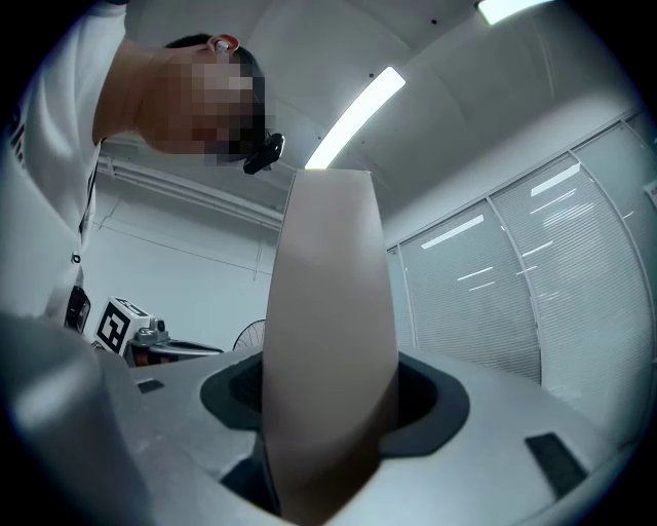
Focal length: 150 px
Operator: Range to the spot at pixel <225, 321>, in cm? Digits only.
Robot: 167.9
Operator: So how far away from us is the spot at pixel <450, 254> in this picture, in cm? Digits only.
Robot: 132.4
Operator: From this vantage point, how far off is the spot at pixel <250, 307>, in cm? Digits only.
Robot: 191.9
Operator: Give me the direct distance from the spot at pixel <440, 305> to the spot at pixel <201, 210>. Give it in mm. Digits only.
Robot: 3345
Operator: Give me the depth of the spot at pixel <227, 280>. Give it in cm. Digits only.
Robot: 185.9
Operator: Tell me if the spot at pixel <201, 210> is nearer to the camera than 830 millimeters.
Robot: no
